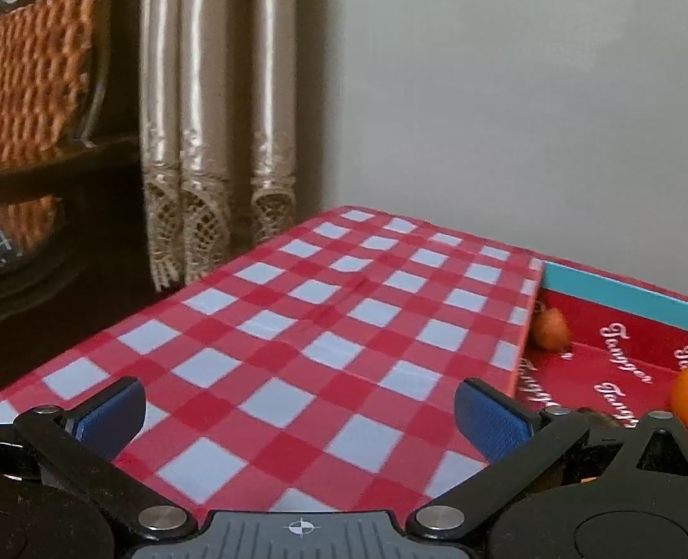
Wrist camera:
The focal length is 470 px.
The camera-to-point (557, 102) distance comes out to 47.8cm.
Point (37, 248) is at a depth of 60.5cm.
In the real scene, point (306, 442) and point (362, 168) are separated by 45.6cm, point to point.
